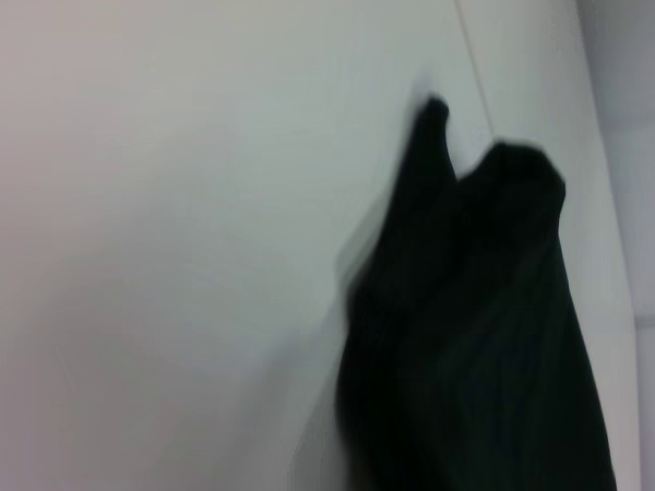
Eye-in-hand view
Would you say the surface at column 162, row 338 lies more than 6 cm from where the camera is?
=> Yes.
How far from the camera would you say the surface at column 262, row 295 is in cm? Reply in plain English.
=> The surface at column 262, row 295 is at a depth of 17.7 cm.
Depth check: which is nearer the camera, the surface at column 268, row 259 or the surface at column 207, row 443? Reply in plain English.
=> When the surface at column 268, row 259 and the surface at column 207, row 443 are compared by distance to the camera, the closer is the surface at column 207, row 443.
